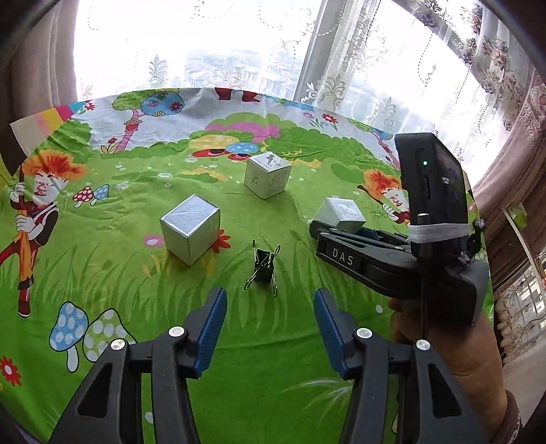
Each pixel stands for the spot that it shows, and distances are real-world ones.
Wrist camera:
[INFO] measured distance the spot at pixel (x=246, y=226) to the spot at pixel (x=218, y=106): 32.6 cm
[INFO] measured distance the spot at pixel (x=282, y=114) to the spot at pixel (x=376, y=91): 30.6 cm
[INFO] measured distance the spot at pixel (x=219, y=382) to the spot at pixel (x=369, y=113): 67.3 cm
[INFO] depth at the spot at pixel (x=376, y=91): 43.2 cm
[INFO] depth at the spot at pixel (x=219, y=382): 12.3 cm
